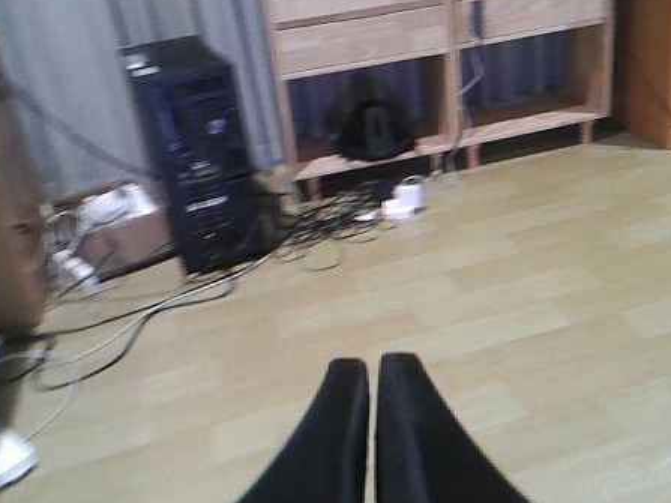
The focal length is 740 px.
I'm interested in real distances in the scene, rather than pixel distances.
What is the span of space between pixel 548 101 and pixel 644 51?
1.322 feet

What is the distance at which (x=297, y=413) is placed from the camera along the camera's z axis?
156.4 cm

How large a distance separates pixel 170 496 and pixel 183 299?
28.76 inches

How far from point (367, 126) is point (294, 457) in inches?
95.57

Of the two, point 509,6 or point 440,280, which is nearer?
point 440,280

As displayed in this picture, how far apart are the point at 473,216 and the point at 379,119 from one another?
479 millimetres

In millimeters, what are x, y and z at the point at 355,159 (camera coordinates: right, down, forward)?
(67, -310, 2494)

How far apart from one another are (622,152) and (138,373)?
5.899 feet

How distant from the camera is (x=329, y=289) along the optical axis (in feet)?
6.570

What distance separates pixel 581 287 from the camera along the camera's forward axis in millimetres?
1841

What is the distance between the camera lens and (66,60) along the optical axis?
8.309ft

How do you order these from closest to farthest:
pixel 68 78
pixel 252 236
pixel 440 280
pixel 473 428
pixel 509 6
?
1. pixel 473 428
2. pixel 440 280
3. pixel 252 236
4. pixel 509 6
5. pixel 68 78

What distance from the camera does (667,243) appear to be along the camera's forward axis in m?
1.978

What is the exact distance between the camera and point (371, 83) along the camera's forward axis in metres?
2.725

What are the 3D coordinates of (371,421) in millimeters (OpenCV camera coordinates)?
(5, 25, 111)

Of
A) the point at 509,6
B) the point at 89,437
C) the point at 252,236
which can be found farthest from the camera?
the point at 509,6

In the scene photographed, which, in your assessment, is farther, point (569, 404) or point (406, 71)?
point (406, 71)

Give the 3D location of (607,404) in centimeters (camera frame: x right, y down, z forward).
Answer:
(53.4, 30.1, 145.3)

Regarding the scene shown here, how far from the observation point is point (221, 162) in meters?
2.049

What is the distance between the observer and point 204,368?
1753 mm

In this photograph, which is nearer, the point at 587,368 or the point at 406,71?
the point at 587,368

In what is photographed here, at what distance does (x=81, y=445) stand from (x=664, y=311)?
1.312 meters

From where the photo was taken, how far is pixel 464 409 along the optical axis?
1.500 meters
